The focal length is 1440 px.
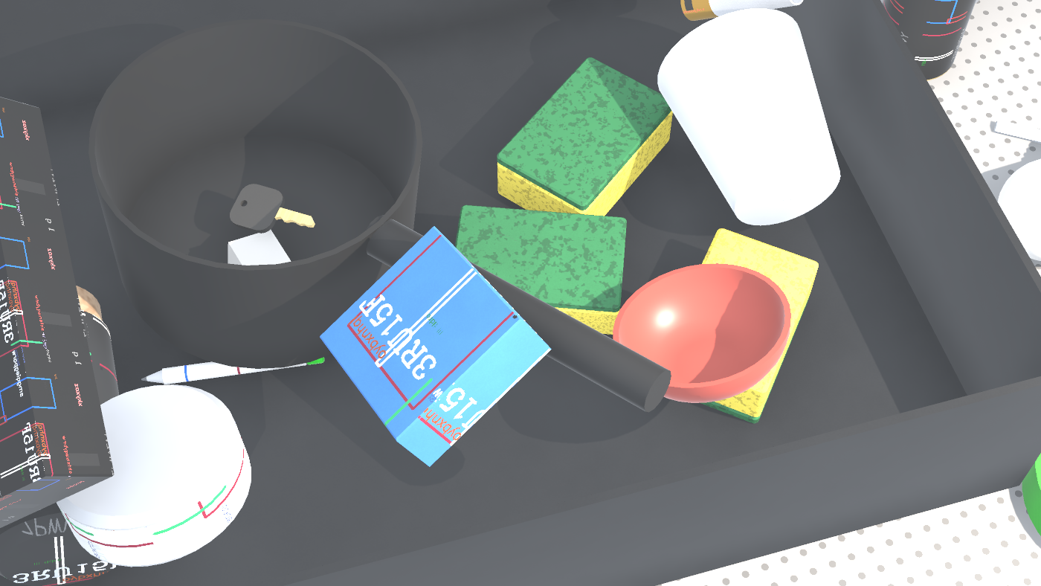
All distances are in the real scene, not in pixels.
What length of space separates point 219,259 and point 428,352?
0.687 ft

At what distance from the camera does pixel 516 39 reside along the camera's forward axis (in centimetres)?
92.1

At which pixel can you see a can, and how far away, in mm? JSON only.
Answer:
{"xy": [162, 477], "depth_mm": 630}

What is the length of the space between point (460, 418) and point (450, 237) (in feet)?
0.70

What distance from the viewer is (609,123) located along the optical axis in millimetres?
836

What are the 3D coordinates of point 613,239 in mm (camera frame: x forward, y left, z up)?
(799, -52, 30)

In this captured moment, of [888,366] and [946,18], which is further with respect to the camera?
[946,18]

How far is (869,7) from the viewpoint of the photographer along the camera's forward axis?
0.78 meters

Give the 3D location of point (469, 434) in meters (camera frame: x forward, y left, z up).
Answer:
(0.766, 0.027, -0.076)

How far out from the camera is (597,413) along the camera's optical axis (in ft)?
2.54

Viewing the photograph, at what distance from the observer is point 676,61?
79.7 centimetres

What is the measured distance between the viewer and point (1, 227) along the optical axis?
61.8cm

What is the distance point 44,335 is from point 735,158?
364 millimetres

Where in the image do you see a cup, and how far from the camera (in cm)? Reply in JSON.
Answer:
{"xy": [753, 114], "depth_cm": 76.4}

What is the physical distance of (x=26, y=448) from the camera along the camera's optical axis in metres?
0.59

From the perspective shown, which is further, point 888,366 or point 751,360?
point 888,366

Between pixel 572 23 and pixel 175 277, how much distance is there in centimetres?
34.1

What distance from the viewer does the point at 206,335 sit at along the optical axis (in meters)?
0.75

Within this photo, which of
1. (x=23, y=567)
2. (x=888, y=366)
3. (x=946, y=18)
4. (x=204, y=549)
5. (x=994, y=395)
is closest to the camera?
(x=994, y=395)
